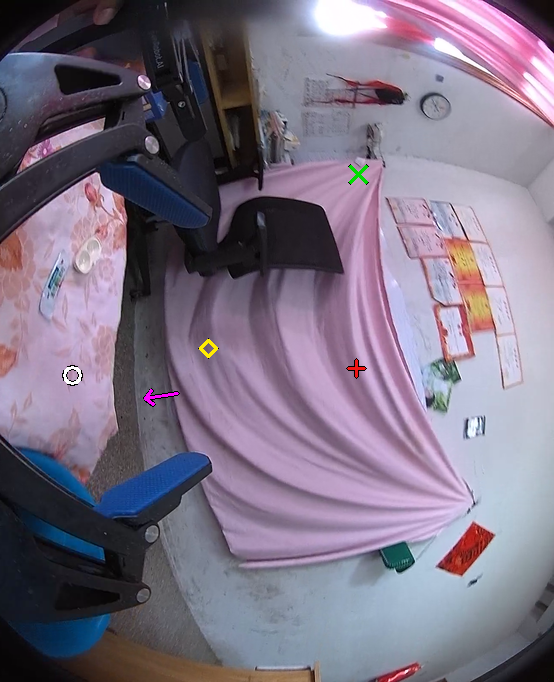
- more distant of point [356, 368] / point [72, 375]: point [356, 368]
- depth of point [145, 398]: 1.05 metres
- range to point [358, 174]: 1.16 metres
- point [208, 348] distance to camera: 1.02 metres
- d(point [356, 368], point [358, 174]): 1.00 metres
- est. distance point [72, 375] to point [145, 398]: 0.95 metres
